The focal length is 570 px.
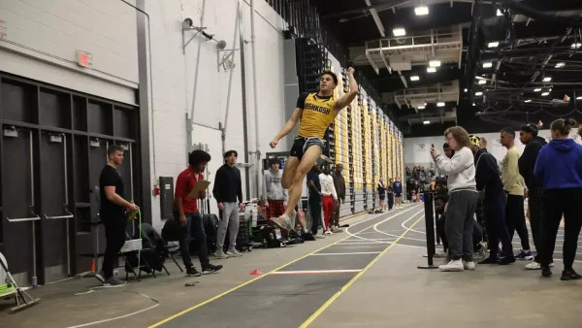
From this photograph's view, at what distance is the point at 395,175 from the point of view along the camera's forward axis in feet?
110

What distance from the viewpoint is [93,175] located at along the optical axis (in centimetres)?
775

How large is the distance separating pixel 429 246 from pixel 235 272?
7.55ft

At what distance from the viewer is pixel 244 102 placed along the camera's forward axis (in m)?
12.4

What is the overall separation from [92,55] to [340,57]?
13.1 meters

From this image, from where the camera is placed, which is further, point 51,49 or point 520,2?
point 520,2

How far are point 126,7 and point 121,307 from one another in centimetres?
513

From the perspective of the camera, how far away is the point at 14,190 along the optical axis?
6.42 metres

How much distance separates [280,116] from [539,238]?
29.1 feet

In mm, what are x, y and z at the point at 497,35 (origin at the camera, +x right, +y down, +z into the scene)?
(5677, -3540, 15664)

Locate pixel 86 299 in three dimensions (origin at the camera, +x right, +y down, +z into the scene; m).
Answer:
(-1.94, 1.28, 5.39)

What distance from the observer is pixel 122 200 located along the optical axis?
612 cm

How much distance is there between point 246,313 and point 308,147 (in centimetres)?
193

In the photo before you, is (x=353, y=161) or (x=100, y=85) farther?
(x=353, y=161)

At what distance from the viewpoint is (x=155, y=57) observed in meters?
9.16

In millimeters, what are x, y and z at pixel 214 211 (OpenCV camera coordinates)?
(-1434, 886, 10711)

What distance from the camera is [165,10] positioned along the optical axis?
31.1 feet

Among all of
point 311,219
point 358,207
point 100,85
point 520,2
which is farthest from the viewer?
point 358,207

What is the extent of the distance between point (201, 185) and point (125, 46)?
114 inches

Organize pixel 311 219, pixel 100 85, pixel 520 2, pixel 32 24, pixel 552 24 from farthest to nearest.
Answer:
pixel 552 24
pixel 520 2
pixel 311 219
pixel 100 85
pixel 32 24

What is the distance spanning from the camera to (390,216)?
18.5 m

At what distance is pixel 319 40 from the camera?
1619cm

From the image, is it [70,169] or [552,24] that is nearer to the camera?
[70,169]
